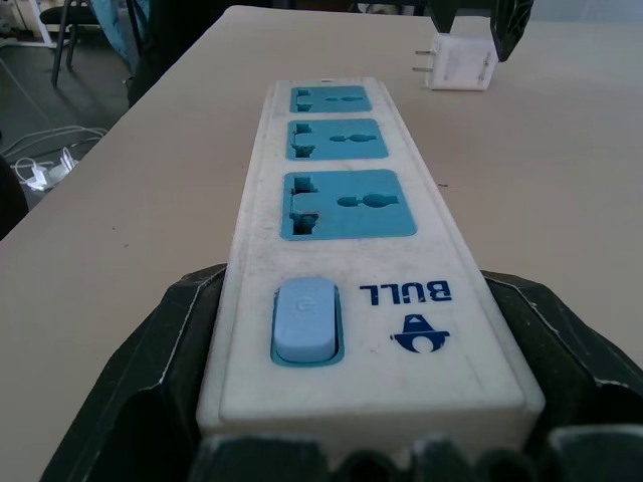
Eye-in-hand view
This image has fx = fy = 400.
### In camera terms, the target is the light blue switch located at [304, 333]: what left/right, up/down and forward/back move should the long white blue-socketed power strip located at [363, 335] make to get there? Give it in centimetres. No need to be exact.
1 to the left, then 0 up, then 0 back

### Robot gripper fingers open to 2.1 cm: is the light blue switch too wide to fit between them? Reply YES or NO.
NO

